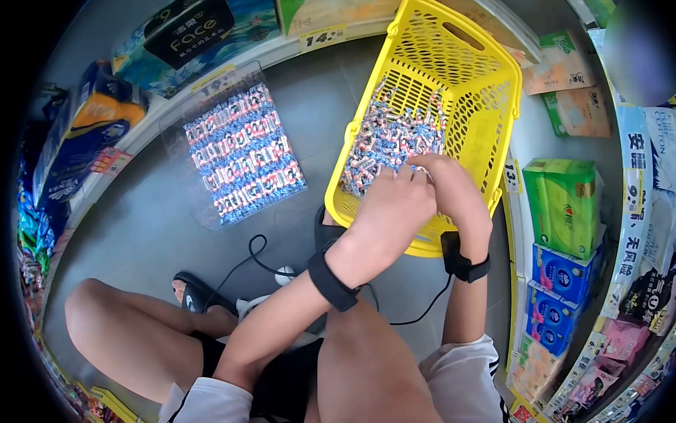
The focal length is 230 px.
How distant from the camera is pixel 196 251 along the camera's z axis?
511 mm

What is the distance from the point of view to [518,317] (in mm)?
629

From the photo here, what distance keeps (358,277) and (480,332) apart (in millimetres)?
268

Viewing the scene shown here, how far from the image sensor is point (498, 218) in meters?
0.656

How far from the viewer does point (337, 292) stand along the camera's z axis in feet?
0.677

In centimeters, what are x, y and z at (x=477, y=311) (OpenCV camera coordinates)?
(21.8, 15.8, 28.6)

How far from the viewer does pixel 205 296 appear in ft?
1.717

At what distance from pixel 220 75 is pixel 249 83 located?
0.334ft

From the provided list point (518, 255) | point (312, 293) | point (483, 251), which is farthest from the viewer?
point (518, 255)

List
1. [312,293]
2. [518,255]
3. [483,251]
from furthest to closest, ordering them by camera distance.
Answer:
1. [518,255]
2. [483,251]
3. [312,293]

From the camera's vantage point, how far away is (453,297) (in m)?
0.312

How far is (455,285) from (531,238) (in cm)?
47.9

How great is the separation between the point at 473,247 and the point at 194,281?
2.174 feet

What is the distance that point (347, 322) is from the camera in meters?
0.268

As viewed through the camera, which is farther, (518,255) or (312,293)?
(518,255)

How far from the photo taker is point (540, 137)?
459 millimetres

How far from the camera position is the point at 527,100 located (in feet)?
1.459

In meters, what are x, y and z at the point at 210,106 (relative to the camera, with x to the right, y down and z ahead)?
(-0.310, -0.250, 0.441)

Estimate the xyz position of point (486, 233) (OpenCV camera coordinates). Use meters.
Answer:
(0.204, 0.030, 0.266)

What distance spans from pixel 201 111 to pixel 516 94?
71.1 centimetres

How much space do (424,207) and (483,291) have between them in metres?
0.186
